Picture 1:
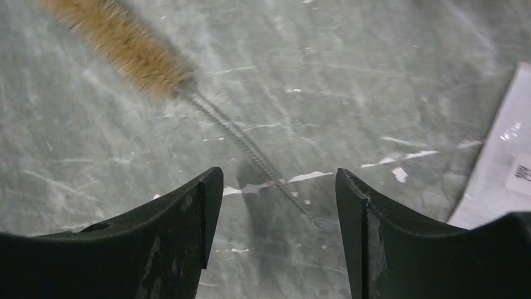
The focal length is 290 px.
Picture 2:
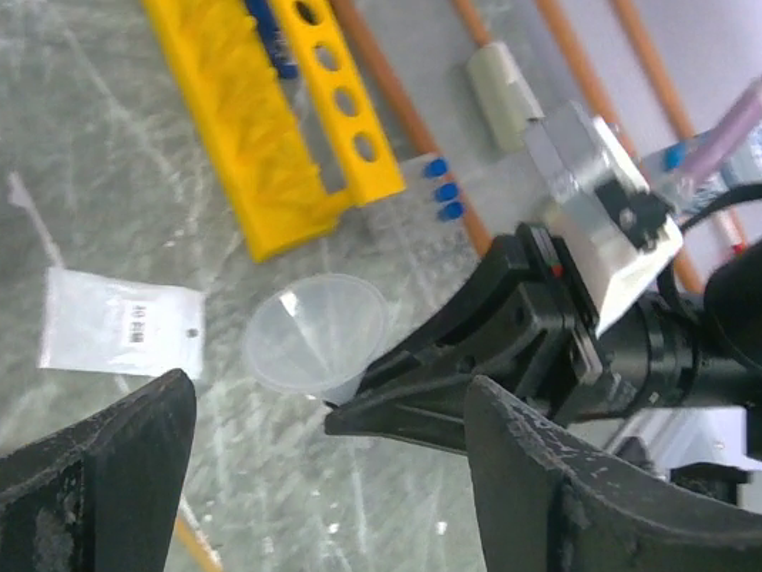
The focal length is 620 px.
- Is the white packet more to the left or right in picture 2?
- left
